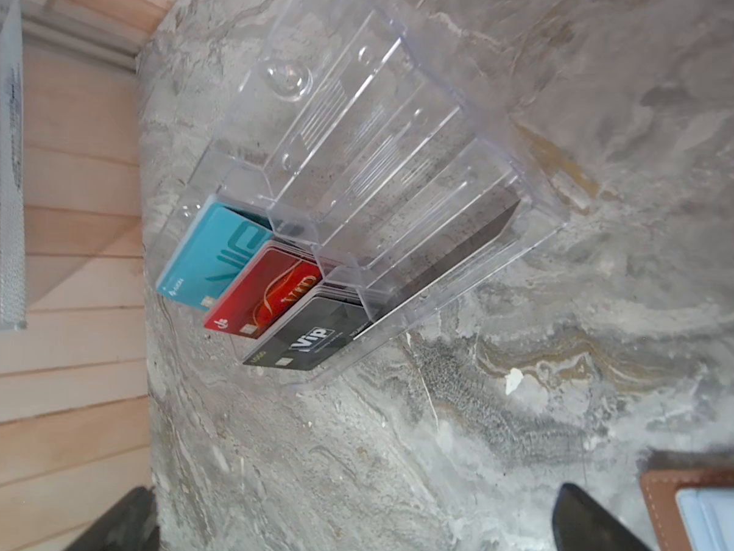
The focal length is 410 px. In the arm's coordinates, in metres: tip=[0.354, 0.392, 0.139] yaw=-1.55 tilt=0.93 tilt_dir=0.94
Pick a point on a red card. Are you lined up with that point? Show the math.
Red card: at (281, 275)
Where the gripper would land if it went straight down: (553, 404)
Offset right in the image ~ -0.119 m
Offset up in the image ~ 0.056 m
Image right, in the arm's axes = (cos(yaw), sin(yaw)) = (cos(-1.55), sin(-1.55)) = (0.021, -1.000)
Image up, in the arm's axes = (-sin(yaw), cos(yaw)) = (1.000, 0.021)
Move = offset right * image right + offset up * image up = -0.119 * (0.021, -1.000) + 0.056 * (1.000, 0.021) = (0.054, 0.120) m
Goal = tip + move = (0.354, 0.392) + (0.054, 0.120) = (0.408, 0.512) m
Length of the move = sqrt(0.054**2 + 0.120**2) = 0.132 m
Lined up (within 0.02 m)? 0.132 >= 0.02, so no
